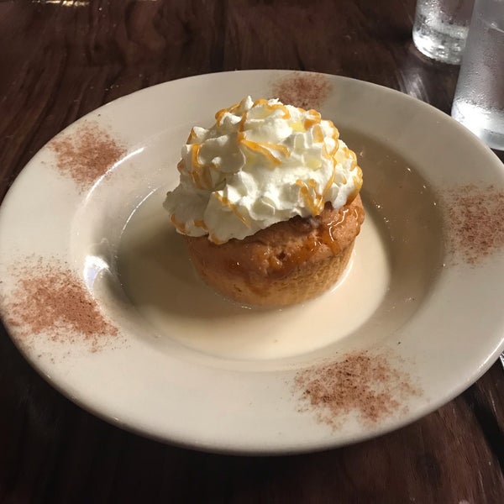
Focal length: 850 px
Quick check: the golden brown cake at pixel x=268, y=202 wider than 190 millimeters?
1) Yes
2) No
2) No
Give me the depth of the golden brown cake at pixel x=268, y=202.
1) 572 millimeters
2) 252 millimeters
3) 380 millimeters
3) 380 millimeters
